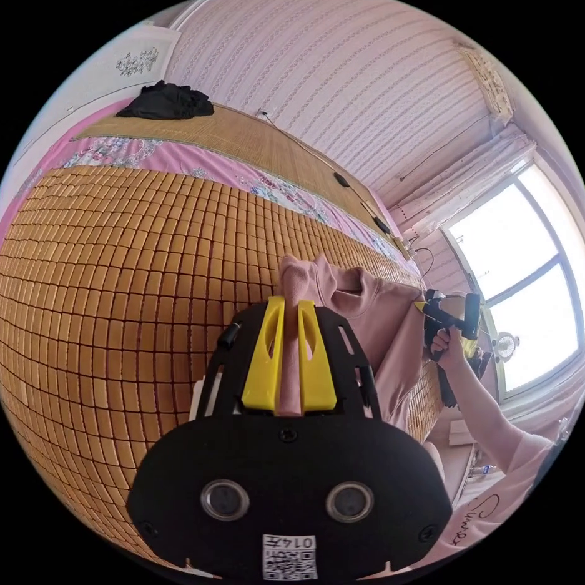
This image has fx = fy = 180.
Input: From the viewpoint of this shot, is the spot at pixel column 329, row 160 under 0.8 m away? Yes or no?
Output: no
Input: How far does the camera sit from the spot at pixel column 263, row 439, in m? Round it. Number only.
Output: 0.04
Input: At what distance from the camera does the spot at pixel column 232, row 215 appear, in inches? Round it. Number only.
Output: 16
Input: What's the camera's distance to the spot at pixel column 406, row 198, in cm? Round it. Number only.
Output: 185
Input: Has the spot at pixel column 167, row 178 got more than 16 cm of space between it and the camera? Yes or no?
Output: yes
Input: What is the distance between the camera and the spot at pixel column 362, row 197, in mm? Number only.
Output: 1294
